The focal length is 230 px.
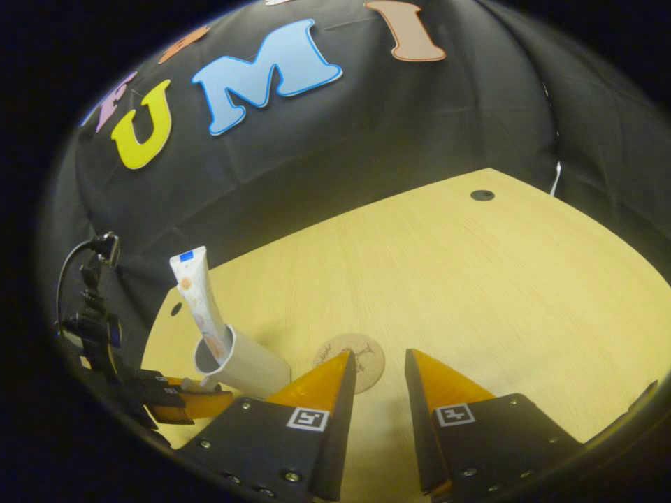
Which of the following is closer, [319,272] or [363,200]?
[319,272]

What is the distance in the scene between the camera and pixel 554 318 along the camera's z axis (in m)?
0.151

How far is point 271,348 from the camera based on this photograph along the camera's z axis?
11.56 inches

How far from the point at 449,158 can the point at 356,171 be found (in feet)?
0.813

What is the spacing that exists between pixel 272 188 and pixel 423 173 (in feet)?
1.244

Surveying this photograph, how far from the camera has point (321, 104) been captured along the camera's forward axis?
40.4 cm

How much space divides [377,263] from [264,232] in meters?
0.360

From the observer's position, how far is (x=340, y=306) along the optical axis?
12.38 inches

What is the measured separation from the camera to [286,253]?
50.6cm

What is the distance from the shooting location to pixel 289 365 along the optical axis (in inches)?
10.14

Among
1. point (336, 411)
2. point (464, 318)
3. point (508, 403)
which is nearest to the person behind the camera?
point (508, 403)

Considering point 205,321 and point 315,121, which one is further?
point 315,121

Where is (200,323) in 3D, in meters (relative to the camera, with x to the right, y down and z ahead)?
(-0.136, 0.076, 0.182)

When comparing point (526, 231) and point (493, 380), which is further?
point (526, 231)

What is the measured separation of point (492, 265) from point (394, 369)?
20.8cm

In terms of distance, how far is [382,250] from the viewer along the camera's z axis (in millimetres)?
385

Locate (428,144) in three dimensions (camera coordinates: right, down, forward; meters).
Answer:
(0.217, -0.306, 0.465)

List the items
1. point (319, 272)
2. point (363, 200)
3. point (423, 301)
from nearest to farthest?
point (423, 301) < point (319, 272) < point (363, 200)

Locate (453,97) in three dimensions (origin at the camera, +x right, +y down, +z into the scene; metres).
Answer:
(0.268, -0.449, 0.377)

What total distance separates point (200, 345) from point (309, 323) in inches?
6.28

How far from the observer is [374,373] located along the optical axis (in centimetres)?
20.7

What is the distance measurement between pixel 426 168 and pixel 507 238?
0.316 m

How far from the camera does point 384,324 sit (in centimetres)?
26.0
